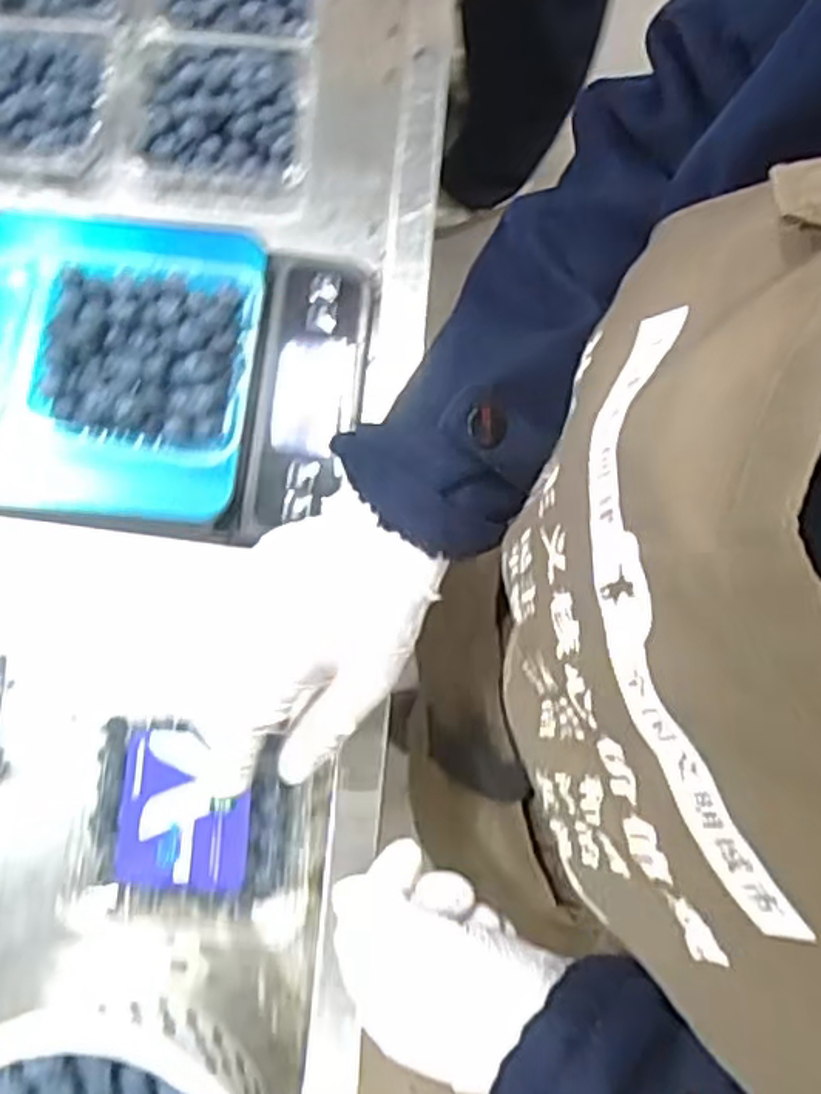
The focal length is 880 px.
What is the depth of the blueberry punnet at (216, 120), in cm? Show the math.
Edge pixels: (135, 120), (302, 120)
Actual size ~ 11.2 cm
Apparent size = 302 - 135 = 167 px
Depth = focal length * actual size / apparent size = 880 * 11.2 / 167 = 59.0 cm
